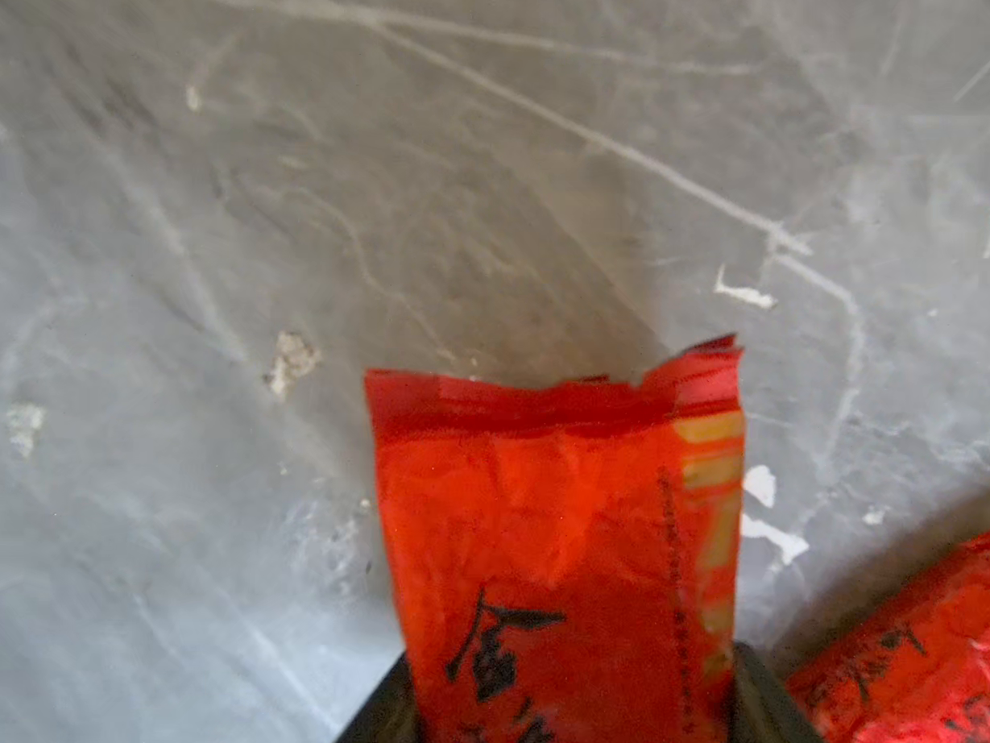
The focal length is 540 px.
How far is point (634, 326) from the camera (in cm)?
10.5
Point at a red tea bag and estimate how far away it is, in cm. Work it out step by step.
Position in the image: (562, 499)
Edge pixels: (403, 628), (733, 597)
Size in the image = √((733 - 403)² + (628 - 597)²) = 331 px
Actual size ≈ 4.8 cm
Depth = focal length × actual size / size in the image = 540 × 4.8 / 331 = 7.8 cm
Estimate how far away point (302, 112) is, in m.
0.088
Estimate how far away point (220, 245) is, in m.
0.090
